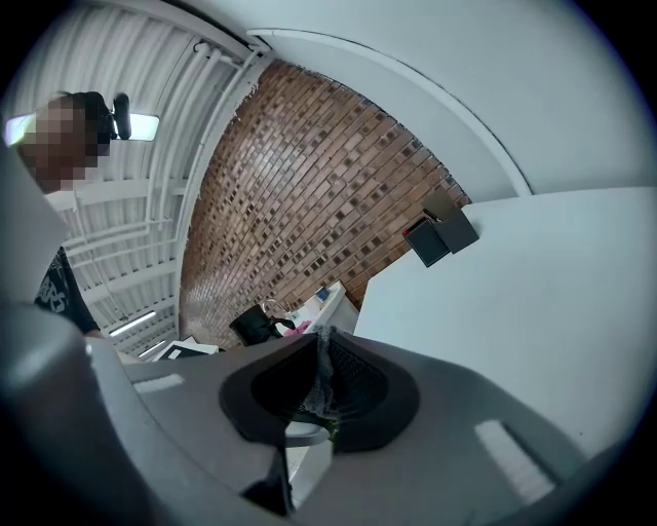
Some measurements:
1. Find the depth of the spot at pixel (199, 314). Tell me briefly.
It's 84.6 in away.
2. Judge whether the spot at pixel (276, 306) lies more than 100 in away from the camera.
no
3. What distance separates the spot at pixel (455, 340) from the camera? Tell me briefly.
Looks like 6.4 in.
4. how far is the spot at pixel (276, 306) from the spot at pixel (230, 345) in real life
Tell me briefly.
Around 60.1 in.
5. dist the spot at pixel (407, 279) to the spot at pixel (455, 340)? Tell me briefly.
About 11.8 in.
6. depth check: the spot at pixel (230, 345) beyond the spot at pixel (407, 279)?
yes
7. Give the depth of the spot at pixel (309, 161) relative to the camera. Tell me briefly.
Roughly 31.9 in.
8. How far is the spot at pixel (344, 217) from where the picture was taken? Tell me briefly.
Looks like 32.6 in.
